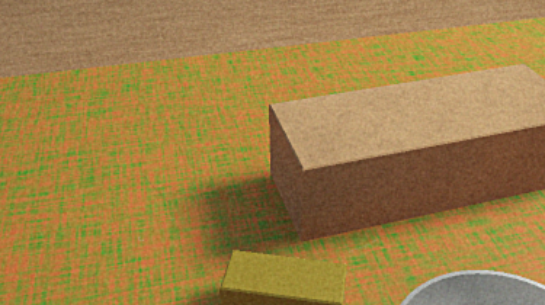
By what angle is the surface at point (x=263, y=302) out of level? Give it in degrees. 89
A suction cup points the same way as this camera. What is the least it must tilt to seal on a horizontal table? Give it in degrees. 53
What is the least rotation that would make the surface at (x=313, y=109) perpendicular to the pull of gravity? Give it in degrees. 0
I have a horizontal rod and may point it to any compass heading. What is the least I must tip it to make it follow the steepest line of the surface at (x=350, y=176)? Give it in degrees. 90
